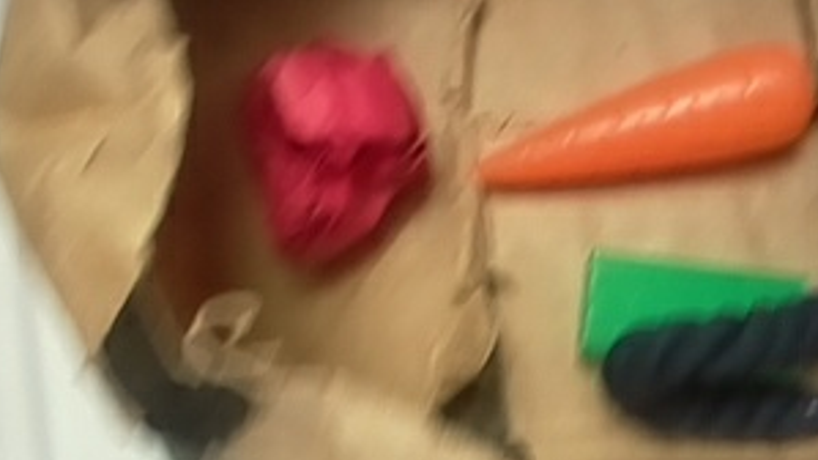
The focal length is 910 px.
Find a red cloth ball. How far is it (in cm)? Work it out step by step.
Position in the image: (335, 121)
Opposite edges: (315, 46), (361, 243)
Apparent span = √((361 - 315)² + (243 - 46)²) = 202 px
Real span ≈ 5.4 cm
Depth = focal length × real span / apparent span = 910 × 5.4 / 202 = 24.3 cm
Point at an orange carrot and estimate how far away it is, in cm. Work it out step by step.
Position in the image: (729, 108)
Opposite edges: (480, 164), (816, 86)
Apparent span = √((816 - 480)² + (164 - 86)²) = 345 px
Real span ≈ 9.7 cm
Depth = focal length × real span / apparent span = 910 × 9.7 / 345 = 25.6 cm
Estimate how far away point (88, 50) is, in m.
0.172
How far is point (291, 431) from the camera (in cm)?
14.9
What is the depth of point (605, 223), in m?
0.270
